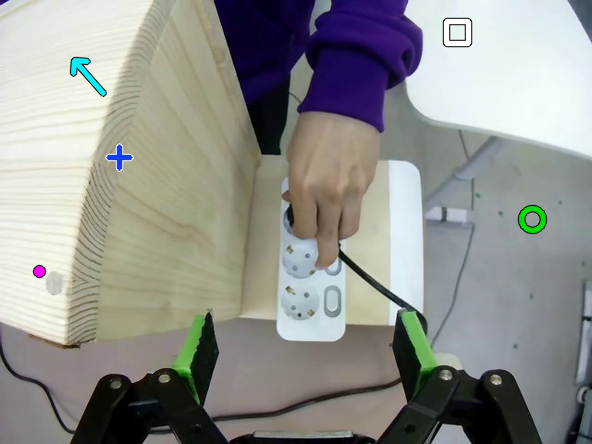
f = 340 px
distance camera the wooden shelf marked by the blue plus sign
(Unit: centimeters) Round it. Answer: about 12 cm
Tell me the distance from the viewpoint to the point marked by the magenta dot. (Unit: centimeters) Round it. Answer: about 9 cm
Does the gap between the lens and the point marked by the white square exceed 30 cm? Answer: yes
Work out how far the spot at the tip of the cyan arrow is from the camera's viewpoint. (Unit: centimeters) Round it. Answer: about 11 cm
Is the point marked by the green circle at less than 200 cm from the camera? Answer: yes
